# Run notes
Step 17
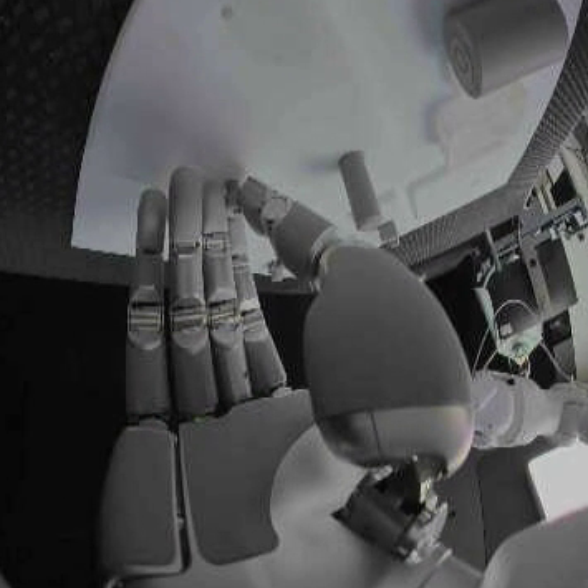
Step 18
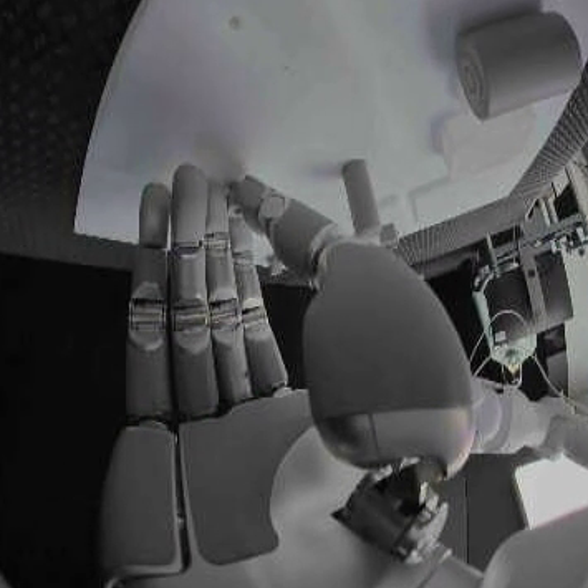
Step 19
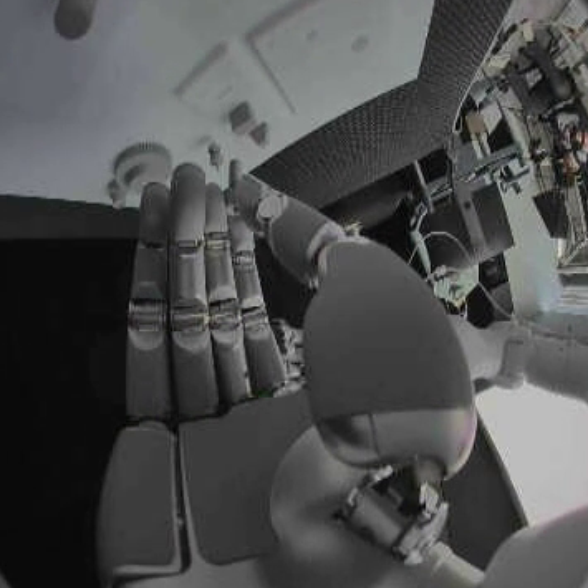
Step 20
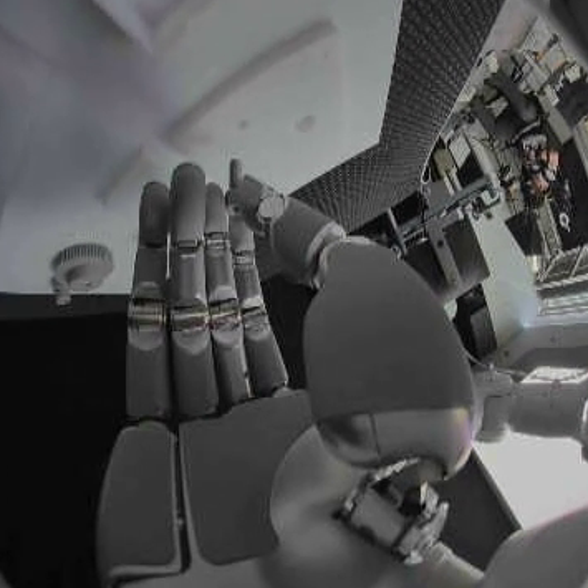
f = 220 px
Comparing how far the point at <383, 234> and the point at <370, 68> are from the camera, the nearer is the point at <370, 68>.
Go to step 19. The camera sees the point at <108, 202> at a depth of 7.8 inches.
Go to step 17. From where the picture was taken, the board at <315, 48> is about 2.7 inches away.
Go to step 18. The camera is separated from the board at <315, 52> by 2.6 inches.
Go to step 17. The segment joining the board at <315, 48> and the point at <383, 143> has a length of 3.2 inches.
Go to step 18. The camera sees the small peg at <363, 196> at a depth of 4.6 inches.
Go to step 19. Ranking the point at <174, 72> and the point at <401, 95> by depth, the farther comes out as the point at <401, 95>.
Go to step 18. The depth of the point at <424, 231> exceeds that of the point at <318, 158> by 8.2 inches.
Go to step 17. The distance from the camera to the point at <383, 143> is 5.1 inches.
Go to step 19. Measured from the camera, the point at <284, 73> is 6.0 inches away.
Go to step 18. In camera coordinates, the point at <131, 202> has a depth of 4.8 inches.
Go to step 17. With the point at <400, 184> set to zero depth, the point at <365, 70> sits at -4.1 inches.
